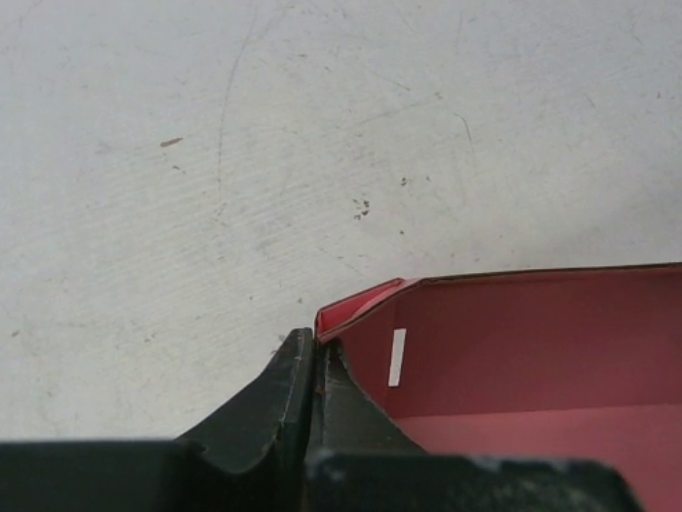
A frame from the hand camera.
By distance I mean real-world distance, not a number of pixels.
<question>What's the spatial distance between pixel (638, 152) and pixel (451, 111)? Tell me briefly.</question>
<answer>Straight-line distance, pixel (638, 152) to pixel (451, 111): 9.6 centimeters.</answer>
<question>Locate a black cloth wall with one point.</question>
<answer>I can't answer that: there isn't a black cloth wall in the photo.</answer>
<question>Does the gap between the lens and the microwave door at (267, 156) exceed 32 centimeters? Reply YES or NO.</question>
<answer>I can't spot any microwave door.</answer>
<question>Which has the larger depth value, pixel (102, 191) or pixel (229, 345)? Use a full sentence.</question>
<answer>Of pixel (102, 191) and pixel (229, 345), the camera is farther from pixel (102, 191).</answer>
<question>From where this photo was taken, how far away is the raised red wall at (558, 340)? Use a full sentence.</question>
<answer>The raised red wall at (558, 340) sits 22.2 centimeters from the camera.</answer>
